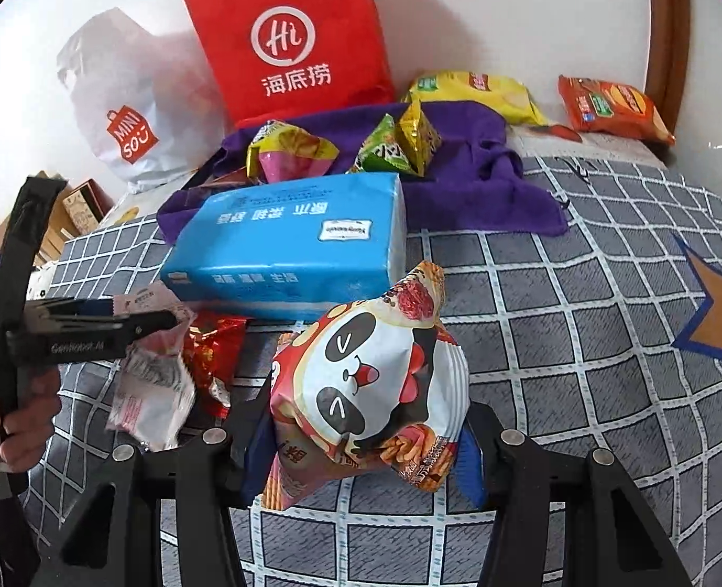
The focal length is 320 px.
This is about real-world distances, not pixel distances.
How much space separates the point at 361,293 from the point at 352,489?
0.324ft

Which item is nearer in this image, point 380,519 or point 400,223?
point 380,519

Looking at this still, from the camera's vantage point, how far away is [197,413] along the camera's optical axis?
17.2 centimetres

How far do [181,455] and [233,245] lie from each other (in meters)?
0.136

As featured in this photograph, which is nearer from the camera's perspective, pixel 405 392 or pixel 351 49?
pixel 405 392

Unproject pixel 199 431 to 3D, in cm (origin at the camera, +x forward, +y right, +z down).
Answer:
(16.7, -9.9, 8.4)

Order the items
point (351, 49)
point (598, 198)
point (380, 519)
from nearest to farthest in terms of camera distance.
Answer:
point (380, 519) → point (598, 198) → point (351, 49)

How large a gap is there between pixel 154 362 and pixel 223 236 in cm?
9.3

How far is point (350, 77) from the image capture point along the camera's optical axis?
331 mm

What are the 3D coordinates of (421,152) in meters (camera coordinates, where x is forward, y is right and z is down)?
(0.270, 0.055, -0.128)

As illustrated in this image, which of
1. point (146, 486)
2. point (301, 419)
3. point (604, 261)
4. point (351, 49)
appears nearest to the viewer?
point (146, 486)

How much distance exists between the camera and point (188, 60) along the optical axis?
0.357m

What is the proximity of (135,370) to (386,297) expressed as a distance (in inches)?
6.61

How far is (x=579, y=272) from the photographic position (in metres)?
0.185

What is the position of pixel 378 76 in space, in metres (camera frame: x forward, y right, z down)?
(0.327, 0.021, -0.262)

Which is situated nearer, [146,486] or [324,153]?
[146,486]

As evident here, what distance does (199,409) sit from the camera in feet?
0.565

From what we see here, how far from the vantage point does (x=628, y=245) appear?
188 millimetres

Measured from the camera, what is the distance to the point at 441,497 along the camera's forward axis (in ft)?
0.394

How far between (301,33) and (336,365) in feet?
1.271

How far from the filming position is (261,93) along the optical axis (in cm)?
36.1

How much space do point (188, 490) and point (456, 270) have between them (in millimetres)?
195

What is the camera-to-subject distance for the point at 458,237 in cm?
22.9
